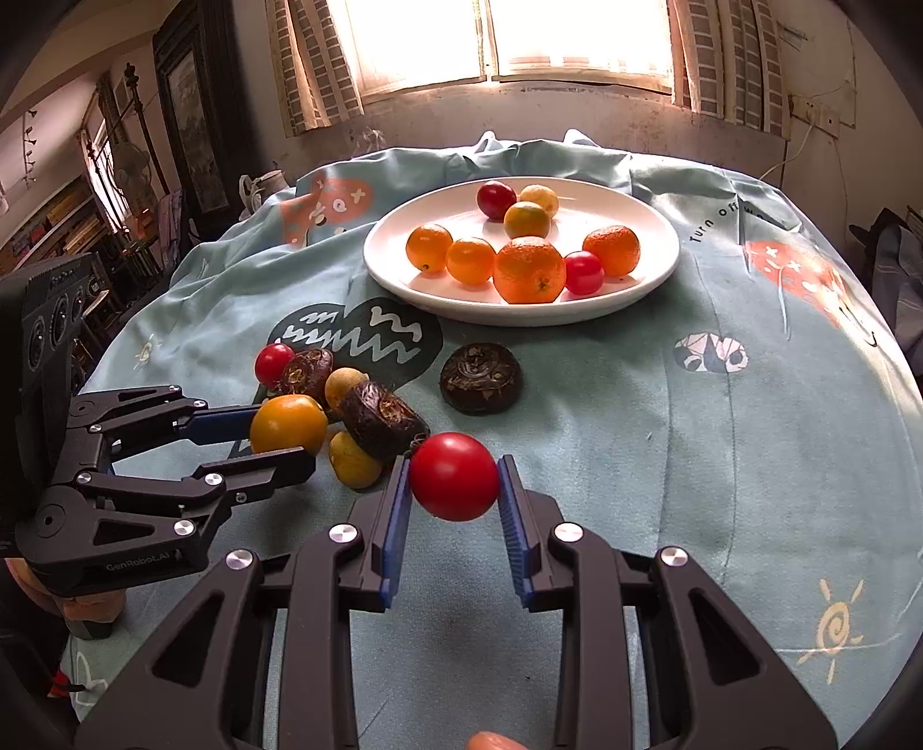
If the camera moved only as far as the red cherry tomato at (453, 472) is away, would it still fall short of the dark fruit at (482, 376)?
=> Yes.
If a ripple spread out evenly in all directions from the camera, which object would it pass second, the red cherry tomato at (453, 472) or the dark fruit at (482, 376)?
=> The dark fruit.
